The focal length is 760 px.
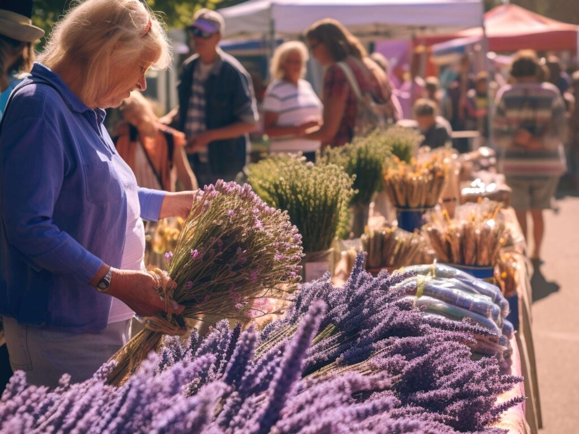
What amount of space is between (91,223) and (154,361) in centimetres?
82

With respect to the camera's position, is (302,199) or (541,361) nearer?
(302,199)

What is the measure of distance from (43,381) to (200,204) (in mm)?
566

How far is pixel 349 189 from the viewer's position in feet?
11.2

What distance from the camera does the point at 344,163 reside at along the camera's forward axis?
12.1 feet

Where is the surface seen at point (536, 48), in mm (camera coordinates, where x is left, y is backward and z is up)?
(-4861, -14992, 3305)

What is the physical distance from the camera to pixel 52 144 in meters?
1.64

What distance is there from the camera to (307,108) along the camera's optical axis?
563cm

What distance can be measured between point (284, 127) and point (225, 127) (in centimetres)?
72

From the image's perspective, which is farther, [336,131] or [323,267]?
[336,131]

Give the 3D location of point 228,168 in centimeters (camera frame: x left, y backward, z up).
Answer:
(41, -510, 32)

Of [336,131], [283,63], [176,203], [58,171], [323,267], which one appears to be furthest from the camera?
[283,63]

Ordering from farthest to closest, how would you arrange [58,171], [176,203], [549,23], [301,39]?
[549,23] → [301,39] → [176,203] → [58,171]

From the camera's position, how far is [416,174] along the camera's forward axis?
12.5ft

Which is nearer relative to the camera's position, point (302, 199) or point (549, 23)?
point (302, 199)

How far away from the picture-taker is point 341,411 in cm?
102

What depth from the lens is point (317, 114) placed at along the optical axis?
572 centimetres

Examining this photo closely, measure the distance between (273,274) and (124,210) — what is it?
15.3 inches

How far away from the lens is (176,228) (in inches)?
131

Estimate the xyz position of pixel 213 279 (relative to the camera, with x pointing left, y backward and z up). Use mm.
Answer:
(173, -1733, -142)

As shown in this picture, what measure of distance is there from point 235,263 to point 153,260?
1505 mm

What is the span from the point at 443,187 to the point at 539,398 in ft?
3.74

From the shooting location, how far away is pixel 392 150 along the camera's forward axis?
4.59 metres
